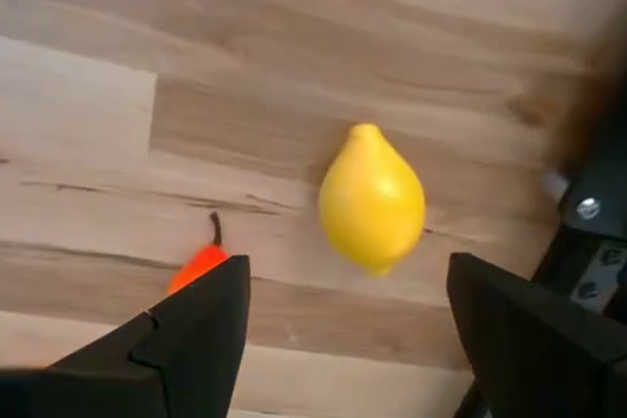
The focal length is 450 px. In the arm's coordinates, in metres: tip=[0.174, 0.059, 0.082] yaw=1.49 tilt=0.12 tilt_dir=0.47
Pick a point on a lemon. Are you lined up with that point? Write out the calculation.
Lemon: at (374, 200)
Going straight down, the gripper lands at: (325, 135)
Error right in the picture ≈ 0.016 m
Error up in the picture ≈ -0.014 m
Picture right, in the arm's axes = (cos(yaw), sin(yaw)) = (cos(1.49), sin(1.49)) = (0.081, 0.997)
Picture up, in the arm's axes = (-sin(yaw), cos(yaw)) = (-0.997, 0.081)
Move = error right × picture right + error up × picture up = 0.016 × (0.081, 0.997) + (-0.014) × (-0.997, 0.081) = (0.015, 0.015) m
Goal = tip + move = (0.174, 0.059) + (0.015, 0.015) = (0.189, 0.074) m
Length of the move = √(0.015² + 0.015²) = 0.021 m
Lined up (within 0.02 m)? 0.021 ≥ 0.02, so no
